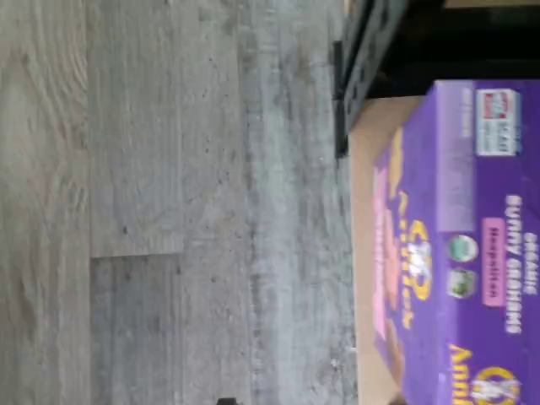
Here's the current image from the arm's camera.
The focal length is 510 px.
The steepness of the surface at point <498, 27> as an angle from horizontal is 21 deg.
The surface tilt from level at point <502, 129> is 2 deg.
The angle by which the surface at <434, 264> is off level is 90 deg.
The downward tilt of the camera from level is 83 deg.
